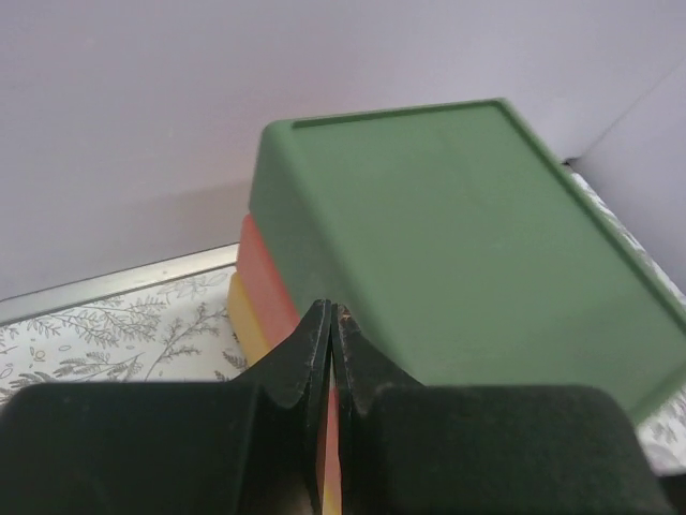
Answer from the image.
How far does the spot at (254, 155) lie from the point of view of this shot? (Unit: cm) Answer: Maybe 35.9 cm.
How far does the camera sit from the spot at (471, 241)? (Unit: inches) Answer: It's about 8.3 in away.
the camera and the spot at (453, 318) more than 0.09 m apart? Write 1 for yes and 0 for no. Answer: 1
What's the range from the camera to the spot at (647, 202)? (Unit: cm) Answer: Close to 65.3 cm.
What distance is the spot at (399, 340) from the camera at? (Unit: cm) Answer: That's 17.0 cm.
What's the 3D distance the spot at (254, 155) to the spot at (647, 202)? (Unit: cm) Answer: My estimate is 63.4 cm.
